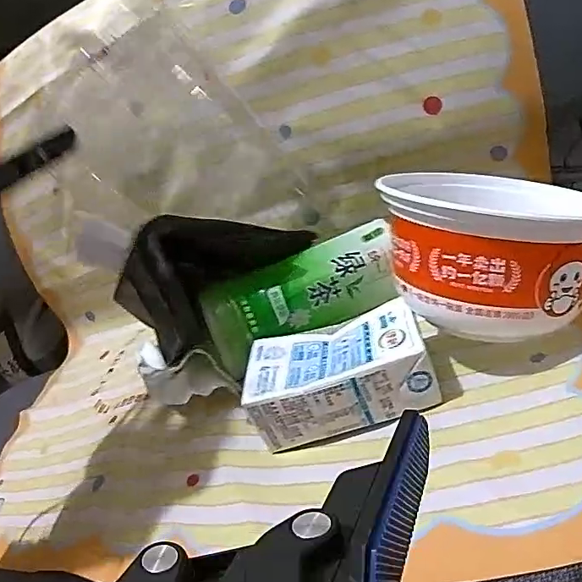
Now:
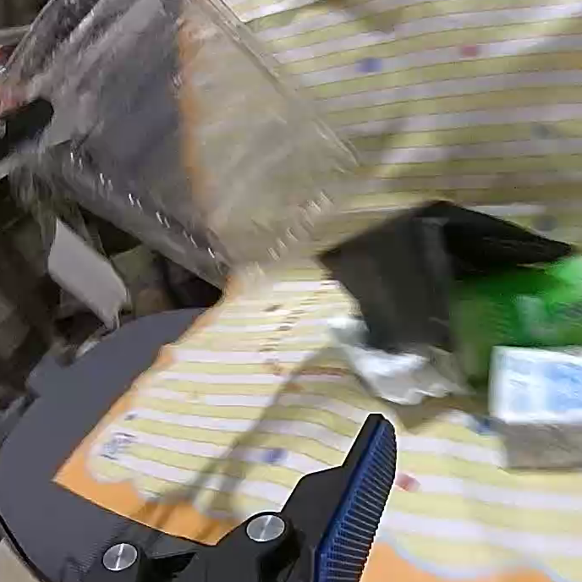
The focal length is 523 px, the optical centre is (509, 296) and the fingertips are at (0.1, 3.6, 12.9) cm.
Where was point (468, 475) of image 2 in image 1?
[239, 463]
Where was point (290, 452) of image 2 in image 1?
[108, 476]
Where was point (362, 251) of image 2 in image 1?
[126, 279]
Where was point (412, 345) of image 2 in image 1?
[180, 354]
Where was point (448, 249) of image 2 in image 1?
[169, 257]
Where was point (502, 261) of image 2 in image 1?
[244, 260]
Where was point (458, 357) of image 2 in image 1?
[219, 356]
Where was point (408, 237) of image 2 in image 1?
[140, 255]
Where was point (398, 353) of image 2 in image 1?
[174, 364]
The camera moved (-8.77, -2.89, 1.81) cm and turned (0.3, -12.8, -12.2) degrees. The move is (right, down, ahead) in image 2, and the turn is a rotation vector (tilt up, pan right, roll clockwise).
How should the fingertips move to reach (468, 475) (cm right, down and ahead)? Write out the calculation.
Same point in image 1: (239, 463)
Lens distortion: too large to triangulate
Depth by eye ≈ 27.9 cm
Right of the camera ≈ -2.3 cm
Down from the camera ≈ 10.0 cm
From the fingertips = (right, down, depth) − fingertips = (-2.3, 10.0, 27.9) − (0.1, 3.6, 12.9) = (-2.4, 6.4, 15.0) cm
Between the fingers? no
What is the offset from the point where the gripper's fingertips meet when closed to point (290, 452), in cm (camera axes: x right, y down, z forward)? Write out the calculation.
Same point in image 1: (108, 476)
Lens distortion: too large to triangulate
Depth by eye ≈ 30.3 cm
Right of the camera ≈ -14.0 cm
Down from the camera ≈ 9.9 cm
From the fingertips = (right, down, depth) − fingertips = (-14.0, 9.9, 30.3) − (0.1, 3.6, 12.9) = (-14.1, 6.3, 17.4) cm
Between the fingers? no
